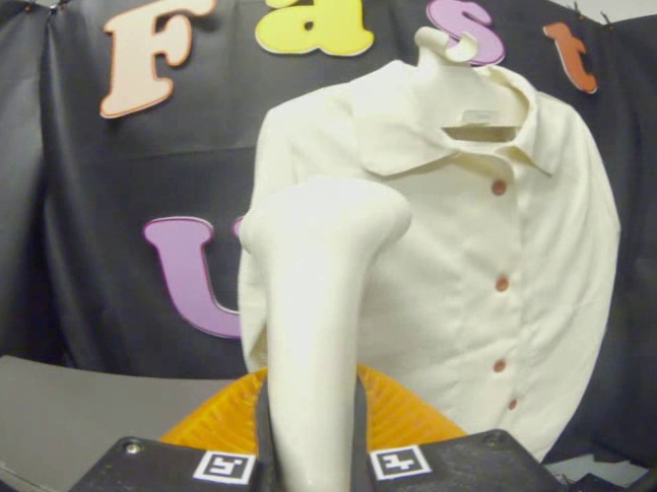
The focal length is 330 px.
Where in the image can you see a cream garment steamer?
[313,330]

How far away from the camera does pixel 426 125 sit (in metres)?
0.244

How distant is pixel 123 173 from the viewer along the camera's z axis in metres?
0.538

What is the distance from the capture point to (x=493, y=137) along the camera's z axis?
268 millimetres

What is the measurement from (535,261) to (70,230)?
2.485 feet

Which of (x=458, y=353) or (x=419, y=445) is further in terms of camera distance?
(x=458, y=353)

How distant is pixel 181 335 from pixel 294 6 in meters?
0.826

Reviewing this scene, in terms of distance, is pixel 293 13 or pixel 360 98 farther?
pixel 293 13

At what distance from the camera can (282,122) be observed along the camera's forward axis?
265 millimetres

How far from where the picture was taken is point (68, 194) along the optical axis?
0.509m

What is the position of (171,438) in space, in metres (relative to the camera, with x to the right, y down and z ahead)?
(-0.046, 0.068, 0.076)

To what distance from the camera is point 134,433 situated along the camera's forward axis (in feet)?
0.889

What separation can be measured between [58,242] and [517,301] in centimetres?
74.6

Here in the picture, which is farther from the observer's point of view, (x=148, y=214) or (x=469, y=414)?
(x=148, y=214)

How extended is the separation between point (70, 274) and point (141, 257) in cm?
16.6

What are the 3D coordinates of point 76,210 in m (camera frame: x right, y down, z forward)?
(-0.504, -0.076, 0.525)

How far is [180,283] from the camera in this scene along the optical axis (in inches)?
24.21

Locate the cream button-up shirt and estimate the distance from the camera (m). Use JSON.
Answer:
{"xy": [481, 259], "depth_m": 0.266}

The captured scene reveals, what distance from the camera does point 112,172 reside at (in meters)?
0.533

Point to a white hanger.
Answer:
(451, 53)
